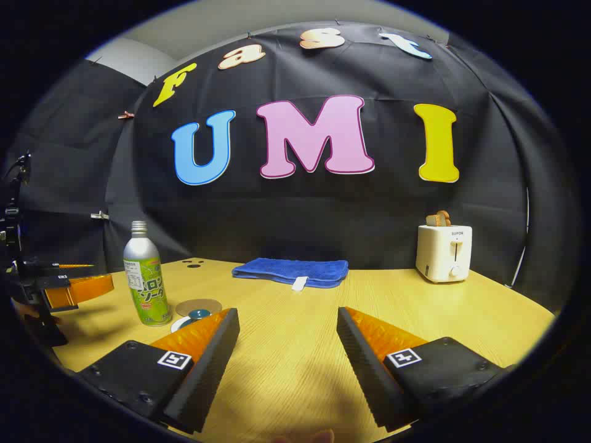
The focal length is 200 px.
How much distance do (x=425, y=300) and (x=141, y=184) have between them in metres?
1.451

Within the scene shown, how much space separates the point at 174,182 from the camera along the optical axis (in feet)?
2.746

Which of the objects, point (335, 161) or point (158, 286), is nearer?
point (158, 286)

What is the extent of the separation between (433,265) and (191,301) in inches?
23.47

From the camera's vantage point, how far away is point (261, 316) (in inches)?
13.35

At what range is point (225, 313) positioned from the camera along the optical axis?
13.0 cm

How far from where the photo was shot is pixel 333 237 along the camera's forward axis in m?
0.642

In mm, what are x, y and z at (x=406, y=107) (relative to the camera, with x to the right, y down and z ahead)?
(357, -411, 454)

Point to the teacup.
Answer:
(193, 317)

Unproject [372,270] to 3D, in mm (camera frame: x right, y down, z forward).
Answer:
(261, 184, 609)

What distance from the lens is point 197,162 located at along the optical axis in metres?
0.782

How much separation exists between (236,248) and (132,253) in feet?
1.871

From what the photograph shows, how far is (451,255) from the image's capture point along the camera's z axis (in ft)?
1.179

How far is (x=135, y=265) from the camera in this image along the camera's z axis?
0.216 metres

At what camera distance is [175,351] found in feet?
0.218

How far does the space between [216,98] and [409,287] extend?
44.09 inches

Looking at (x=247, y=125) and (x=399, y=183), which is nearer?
(x=399, y=183)

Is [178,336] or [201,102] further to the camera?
[201,102]
